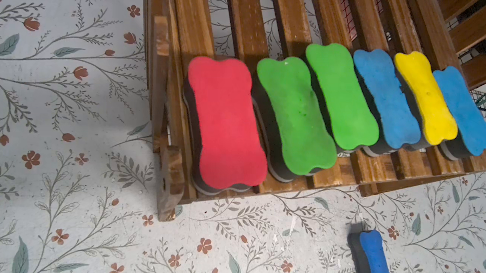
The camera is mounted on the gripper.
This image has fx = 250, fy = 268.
the red eraser observed depth - 5 in
object length the red eraser - 3 in
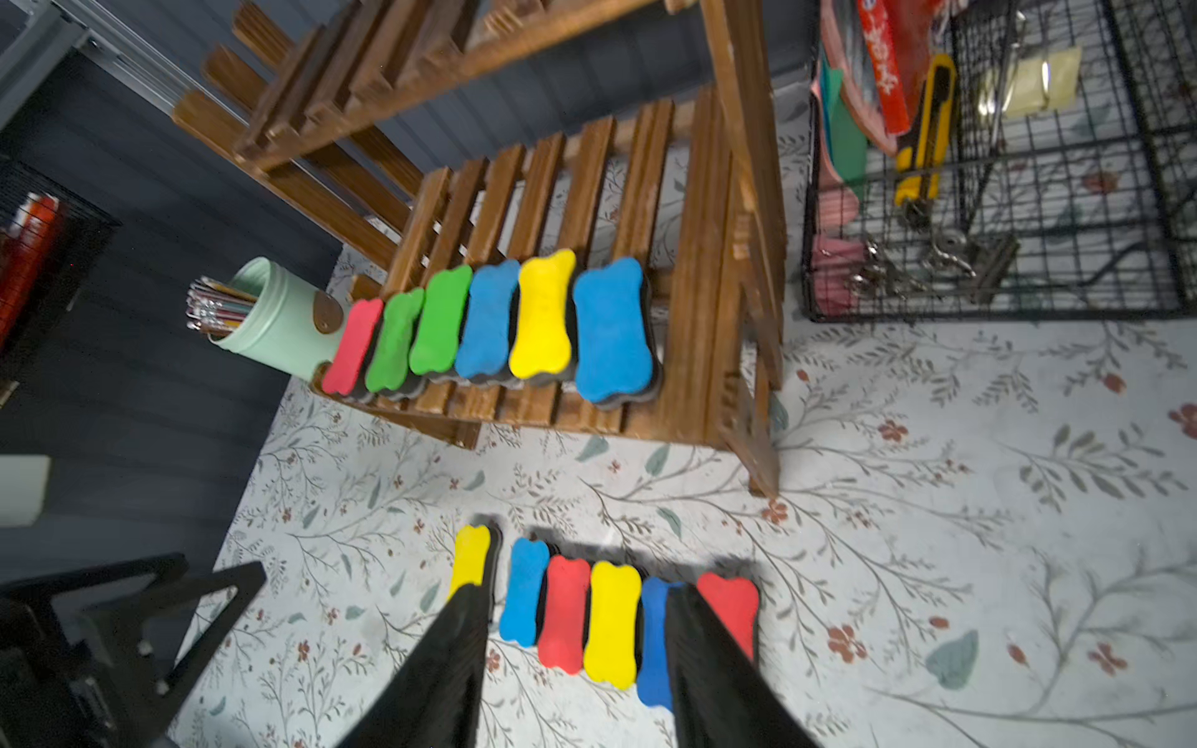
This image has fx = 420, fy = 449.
the end blue eraser observed depth - 8 in
object length the end blue eraser - 3 in
